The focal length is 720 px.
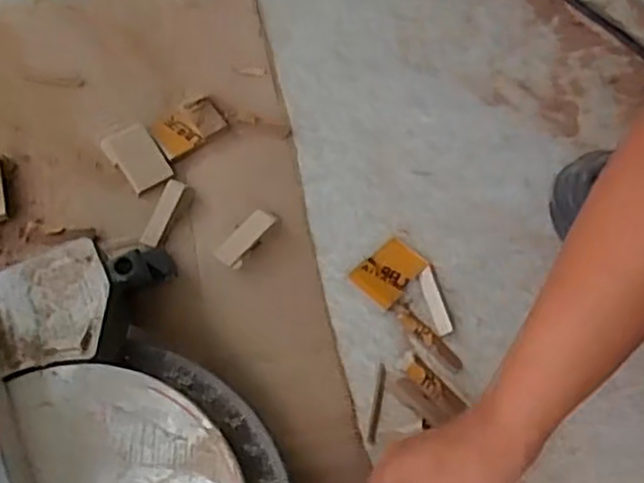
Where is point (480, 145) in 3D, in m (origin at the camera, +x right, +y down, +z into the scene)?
(0.155, -0.094, 0.715)

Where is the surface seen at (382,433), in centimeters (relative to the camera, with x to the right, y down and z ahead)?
(4.9, 15.5, 58.7)

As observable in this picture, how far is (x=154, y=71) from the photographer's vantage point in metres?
0.742

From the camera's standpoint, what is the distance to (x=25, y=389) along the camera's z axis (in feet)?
1.699

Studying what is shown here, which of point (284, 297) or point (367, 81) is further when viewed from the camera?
point (367, 81)

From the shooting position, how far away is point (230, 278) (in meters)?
0.634

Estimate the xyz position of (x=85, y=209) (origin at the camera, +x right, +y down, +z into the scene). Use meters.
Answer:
(-0.221, -0.030, 0.671)

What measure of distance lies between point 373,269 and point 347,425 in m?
0.138

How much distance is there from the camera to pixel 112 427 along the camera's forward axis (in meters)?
0.507

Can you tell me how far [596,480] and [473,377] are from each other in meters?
0.120

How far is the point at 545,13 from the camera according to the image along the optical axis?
2.612ft

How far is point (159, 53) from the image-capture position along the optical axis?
0.752 metres

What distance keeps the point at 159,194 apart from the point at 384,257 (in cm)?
21.9

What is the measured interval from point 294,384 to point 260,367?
3.2 centimetres

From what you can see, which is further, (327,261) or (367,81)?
(367,81)

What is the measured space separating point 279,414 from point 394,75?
373 millimetres

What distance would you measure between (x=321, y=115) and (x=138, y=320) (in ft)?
0.901

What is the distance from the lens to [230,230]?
658 mm

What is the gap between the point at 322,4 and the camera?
2.603 feet

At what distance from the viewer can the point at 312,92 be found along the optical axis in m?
0.752
